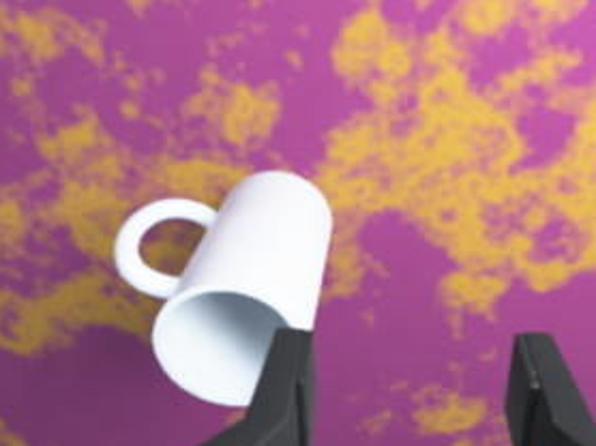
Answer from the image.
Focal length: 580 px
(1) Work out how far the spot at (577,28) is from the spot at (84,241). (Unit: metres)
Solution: Approx. 0.316 metres.
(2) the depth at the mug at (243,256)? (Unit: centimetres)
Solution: Approx. 26.6 centimetres.
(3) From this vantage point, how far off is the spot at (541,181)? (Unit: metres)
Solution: Approx. 0.322 metres.
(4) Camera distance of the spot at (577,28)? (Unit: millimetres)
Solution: Approx. 278 millimetres.
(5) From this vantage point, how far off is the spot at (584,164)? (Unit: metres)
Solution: Approx. 0.313 metres.
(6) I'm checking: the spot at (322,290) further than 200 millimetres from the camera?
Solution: Yes.
